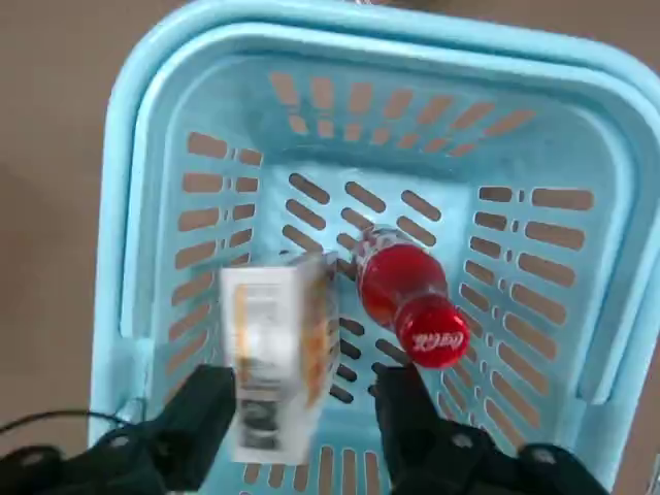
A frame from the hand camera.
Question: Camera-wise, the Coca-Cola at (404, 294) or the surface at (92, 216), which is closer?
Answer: the Coca-Cola at (404, 294)

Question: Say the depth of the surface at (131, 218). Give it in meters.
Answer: 0.161m

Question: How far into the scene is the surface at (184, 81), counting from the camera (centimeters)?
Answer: 15.7cm

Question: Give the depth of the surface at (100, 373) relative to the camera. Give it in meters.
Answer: 0.169m

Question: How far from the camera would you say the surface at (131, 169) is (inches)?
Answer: 6.2in

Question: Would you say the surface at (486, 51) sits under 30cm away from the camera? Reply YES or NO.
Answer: YES

